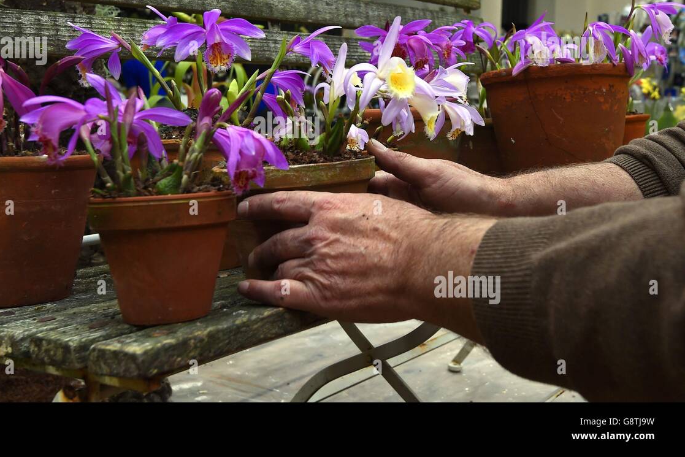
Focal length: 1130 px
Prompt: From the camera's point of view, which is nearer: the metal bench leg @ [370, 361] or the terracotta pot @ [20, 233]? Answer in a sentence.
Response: Of the two, the metal bench leg @ [370, 361] and the terracotta pot @ [20, 233], the one nearest the camera is the terracotta pot.

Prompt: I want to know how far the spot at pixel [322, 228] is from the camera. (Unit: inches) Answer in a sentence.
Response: The spot at pixel [322, 228] has a depth from the camera of 35.5 in.

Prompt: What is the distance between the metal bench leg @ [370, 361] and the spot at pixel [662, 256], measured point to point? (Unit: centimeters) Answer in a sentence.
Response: The vector from the metal bench leg @ [370, 361] to the spot at pixel [662, 256] has a length of 64.9 cm.

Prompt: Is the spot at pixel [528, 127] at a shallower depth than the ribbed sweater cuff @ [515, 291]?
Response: No.

